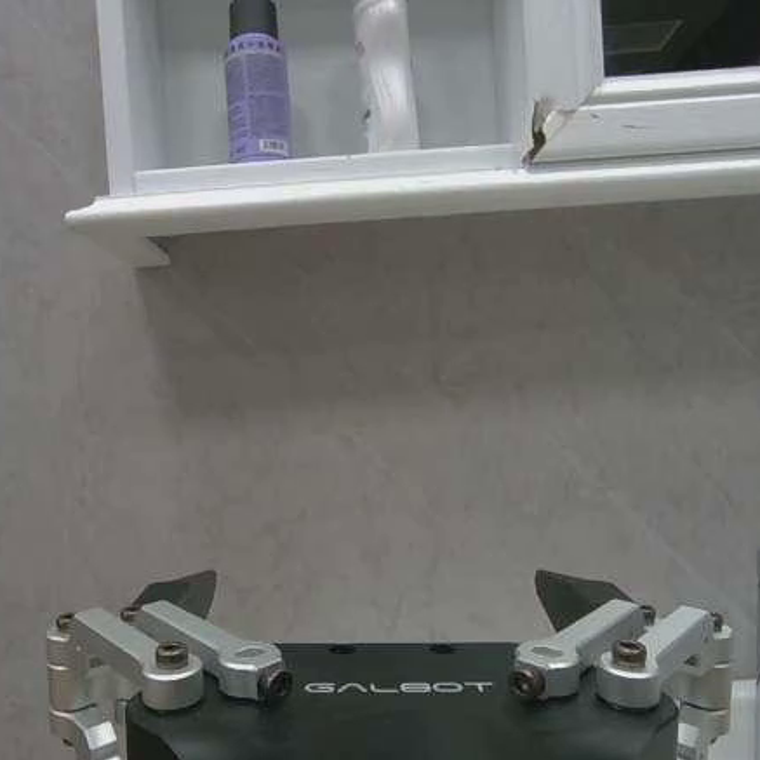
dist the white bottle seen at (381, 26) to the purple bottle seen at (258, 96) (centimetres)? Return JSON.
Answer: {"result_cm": 9.9}
